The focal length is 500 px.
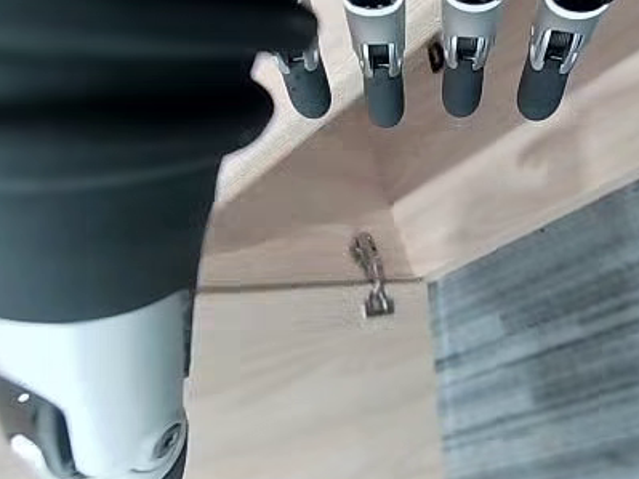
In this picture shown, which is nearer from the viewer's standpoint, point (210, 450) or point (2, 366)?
point (2, 366)

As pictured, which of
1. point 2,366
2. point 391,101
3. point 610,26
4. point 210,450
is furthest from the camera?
point 610,26

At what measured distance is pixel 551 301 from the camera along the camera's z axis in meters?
0.60

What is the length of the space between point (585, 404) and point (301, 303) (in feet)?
1.22

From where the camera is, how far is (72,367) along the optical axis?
0.07m

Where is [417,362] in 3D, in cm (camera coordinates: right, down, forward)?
(12.6, 15.8, 64.0)

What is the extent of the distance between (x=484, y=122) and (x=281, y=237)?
284 mm

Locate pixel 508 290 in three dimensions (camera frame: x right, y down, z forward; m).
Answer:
(0.248, 0.067, 0.639)

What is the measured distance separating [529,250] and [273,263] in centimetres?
34.1

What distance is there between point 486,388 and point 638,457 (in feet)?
0.61

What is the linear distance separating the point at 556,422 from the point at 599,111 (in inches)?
14.77

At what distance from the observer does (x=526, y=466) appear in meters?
0.63

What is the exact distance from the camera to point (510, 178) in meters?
0.56

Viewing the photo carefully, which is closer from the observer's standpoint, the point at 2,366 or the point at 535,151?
the point at 2,366

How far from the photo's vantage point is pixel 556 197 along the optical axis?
1.736ft

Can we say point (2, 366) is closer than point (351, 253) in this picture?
Yes

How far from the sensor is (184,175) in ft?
0.21

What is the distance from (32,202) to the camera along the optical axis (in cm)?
5.6

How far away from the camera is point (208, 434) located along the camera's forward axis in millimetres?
396

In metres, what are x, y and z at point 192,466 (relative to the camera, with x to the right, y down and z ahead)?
(-0.091, 0.165, 0.383)

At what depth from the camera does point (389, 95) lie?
173 millimetres

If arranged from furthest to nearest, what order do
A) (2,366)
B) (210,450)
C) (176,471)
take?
1. (210,450)
2. (176,471)
3. (2,366)

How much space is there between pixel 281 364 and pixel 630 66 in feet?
1.48
